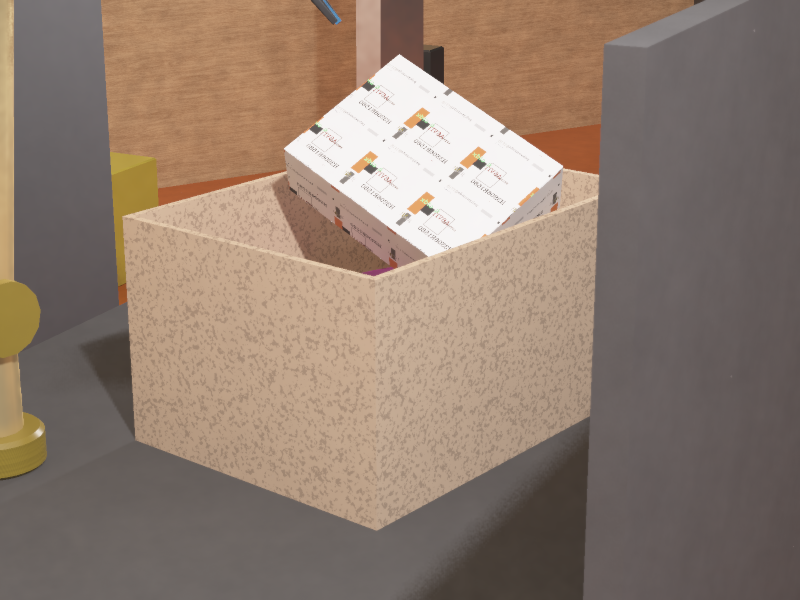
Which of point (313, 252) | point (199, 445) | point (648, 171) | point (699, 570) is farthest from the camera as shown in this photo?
point (313, 252)

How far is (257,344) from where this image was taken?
141.3 centimetres

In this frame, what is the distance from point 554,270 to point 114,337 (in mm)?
565

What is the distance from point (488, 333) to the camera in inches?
56.89

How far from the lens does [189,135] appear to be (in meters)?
5.019

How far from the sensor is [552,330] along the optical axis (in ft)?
5.006

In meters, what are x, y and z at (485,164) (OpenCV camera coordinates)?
(0.079, -0.125, 1.521)

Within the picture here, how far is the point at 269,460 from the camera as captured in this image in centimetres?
144.1

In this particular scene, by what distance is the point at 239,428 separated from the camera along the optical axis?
4.777ft

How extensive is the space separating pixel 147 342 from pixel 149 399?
57 millimetres

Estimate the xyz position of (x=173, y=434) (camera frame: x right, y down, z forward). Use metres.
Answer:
(-0.209, 0.124, 1.518)

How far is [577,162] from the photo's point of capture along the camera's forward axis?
17.434 ft

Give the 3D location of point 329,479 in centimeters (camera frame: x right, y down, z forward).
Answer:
(-6.0, 15.3, 139.7)

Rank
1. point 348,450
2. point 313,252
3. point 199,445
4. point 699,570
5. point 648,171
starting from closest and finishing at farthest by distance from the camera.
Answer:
point 648,171 < point 699,570 < point 348,450 < point 199,445 < point 313,252

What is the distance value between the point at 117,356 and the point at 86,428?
0.198m

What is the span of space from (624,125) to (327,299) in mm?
638

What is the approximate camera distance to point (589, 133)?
5.714 m

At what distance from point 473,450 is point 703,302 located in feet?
2.059

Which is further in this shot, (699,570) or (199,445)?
(199,445)

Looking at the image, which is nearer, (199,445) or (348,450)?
(348,450)

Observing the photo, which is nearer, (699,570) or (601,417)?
(601,417)

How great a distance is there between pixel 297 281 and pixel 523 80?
14.307 ft

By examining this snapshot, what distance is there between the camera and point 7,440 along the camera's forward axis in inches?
57.84
